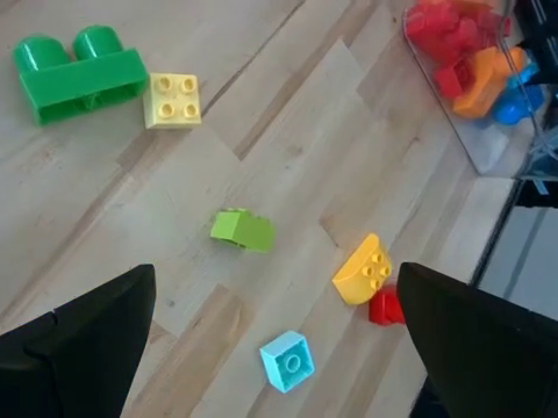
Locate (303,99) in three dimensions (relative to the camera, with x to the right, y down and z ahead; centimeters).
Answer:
(2.0, -9.2, 31.8)

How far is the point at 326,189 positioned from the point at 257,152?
0.249ft

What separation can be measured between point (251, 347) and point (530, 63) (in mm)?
427

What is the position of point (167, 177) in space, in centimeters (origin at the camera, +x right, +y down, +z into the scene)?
(-7.6, -2.2, 25.1)

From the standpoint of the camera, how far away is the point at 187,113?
9.24 inches

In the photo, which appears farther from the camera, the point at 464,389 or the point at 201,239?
the point at 201,239

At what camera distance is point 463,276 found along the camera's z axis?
0.457m

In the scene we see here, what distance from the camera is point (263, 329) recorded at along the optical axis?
11.67 inches

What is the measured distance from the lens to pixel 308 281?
1.060 feet

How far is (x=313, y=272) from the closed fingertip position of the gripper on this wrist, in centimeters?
22.0

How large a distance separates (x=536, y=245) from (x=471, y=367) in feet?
8.919

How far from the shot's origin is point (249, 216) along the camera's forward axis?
254 mm

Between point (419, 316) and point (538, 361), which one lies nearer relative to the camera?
point (538, 361)

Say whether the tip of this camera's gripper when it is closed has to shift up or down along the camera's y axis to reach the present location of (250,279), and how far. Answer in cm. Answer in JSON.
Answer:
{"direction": "down", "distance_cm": 3.4}

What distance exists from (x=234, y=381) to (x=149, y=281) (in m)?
0.215

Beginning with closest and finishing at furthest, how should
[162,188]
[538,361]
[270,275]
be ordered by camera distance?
[538,361] < [162,188] < [270,275]

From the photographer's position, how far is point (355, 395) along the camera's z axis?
35.7cm

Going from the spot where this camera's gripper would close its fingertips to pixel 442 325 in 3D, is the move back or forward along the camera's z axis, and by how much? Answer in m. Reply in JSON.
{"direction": "back", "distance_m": 0.020}

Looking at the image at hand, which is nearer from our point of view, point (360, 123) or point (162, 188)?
point (162, 188)

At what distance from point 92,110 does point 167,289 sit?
0.125m

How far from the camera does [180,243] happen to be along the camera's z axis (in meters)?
0.256

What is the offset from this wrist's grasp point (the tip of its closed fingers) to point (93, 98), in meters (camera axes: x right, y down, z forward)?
(-0.105, -0.083, 0.094)

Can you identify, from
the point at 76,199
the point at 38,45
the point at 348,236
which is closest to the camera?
the point at 38,45

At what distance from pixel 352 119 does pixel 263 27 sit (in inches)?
4.52

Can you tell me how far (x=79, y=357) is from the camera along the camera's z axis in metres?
0.064

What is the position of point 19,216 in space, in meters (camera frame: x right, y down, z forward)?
(-0.147, 0.004, 0.200)

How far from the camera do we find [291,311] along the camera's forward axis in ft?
1.026
